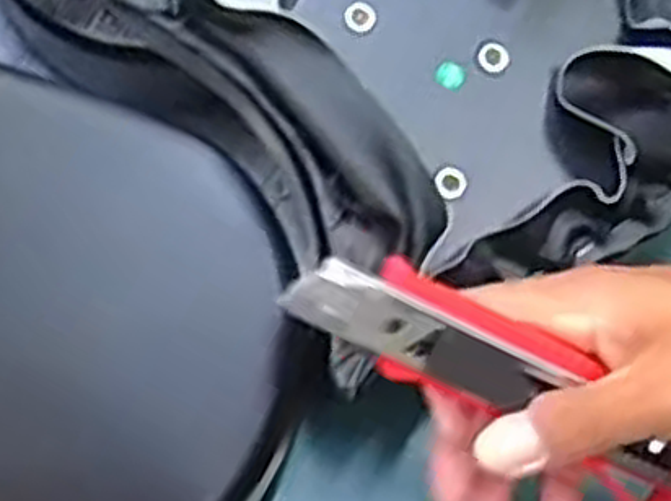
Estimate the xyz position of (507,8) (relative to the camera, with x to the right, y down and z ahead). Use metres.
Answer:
(0.065, -0.092, 0.427)

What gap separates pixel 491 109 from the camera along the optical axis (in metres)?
0.419

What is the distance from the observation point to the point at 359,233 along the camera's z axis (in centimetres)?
40.0

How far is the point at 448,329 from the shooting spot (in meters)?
0.326

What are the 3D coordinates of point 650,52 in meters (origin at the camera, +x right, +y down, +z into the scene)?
(0.118, -0.074, 0.423)

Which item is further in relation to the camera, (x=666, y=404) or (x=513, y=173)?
(x=513, y=173)

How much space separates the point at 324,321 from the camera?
1.047 feet

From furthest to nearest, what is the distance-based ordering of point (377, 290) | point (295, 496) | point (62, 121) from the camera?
point (295, 496), point (62, 121), point (377, 290)

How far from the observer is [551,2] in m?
0.430

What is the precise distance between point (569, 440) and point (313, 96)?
0.474 feet

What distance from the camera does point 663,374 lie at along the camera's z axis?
325 millimetres

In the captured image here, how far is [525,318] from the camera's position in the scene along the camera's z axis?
345mm

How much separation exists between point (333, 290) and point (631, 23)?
0.621 feet

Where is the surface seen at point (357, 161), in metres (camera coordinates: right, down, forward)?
(0.008, -0.031, 0.391)

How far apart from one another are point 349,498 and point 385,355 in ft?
0.372

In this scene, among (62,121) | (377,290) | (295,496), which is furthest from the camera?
(295,496)

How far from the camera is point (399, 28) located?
419mm

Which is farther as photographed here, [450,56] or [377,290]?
[450,56]

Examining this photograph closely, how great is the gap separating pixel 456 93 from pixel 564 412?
0.140m

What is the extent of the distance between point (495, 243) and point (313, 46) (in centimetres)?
9.6

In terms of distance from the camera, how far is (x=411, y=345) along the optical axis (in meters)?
0.326

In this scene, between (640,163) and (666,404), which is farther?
(640,163)

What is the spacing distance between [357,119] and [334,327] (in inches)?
3.76
